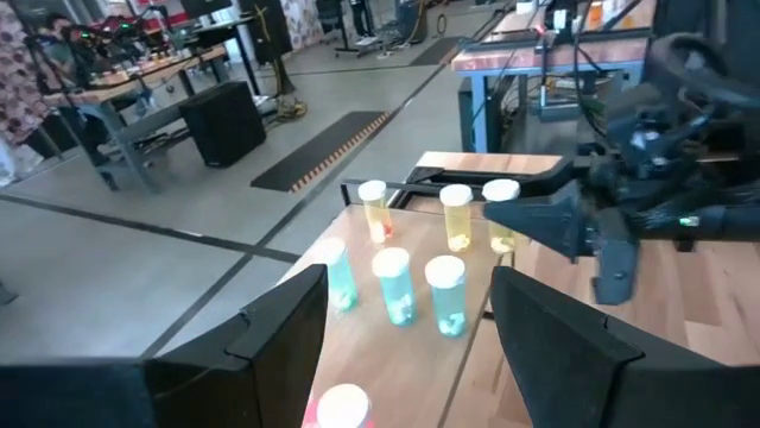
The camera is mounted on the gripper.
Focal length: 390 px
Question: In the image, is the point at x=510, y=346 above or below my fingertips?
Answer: below

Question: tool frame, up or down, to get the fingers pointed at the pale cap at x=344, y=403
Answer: down

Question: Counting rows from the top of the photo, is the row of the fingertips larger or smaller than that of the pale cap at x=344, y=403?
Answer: smaller

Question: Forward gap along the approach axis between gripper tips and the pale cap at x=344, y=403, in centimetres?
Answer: 5.7

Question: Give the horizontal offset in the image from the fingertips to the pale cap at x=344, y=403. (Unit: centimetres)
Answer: left by 3.0

